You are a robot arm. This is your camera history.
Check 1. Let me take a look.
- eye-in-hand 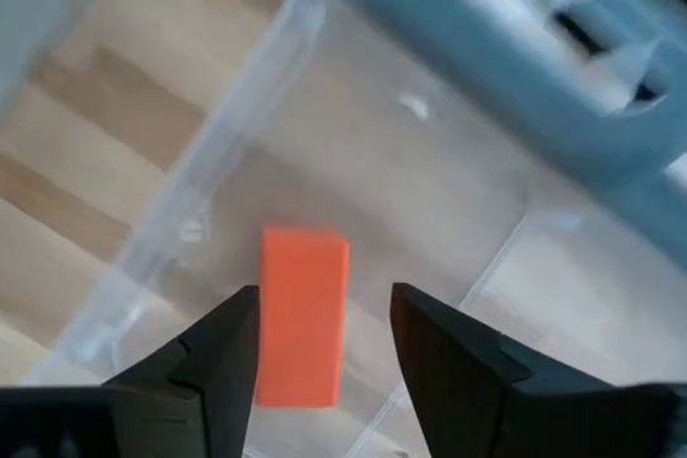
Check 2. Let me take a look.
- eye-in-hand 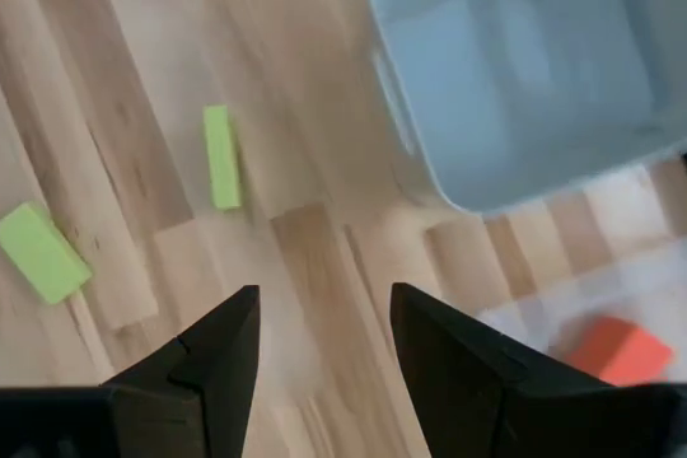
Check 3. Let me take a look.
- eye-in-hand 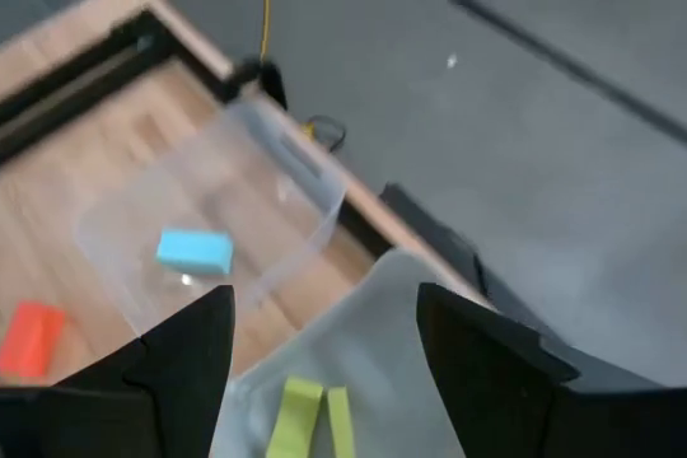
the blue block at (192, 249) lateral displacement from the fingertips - 3.9 inches left
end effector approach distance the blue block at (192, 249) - 9.7 inches
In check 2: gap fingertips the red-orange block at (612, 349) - 9.5 inches
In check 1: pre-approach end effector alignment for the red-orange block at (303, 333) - 0.3 inches left, 1.1 inches down
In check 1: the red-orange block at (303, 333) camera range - 5.6 inches
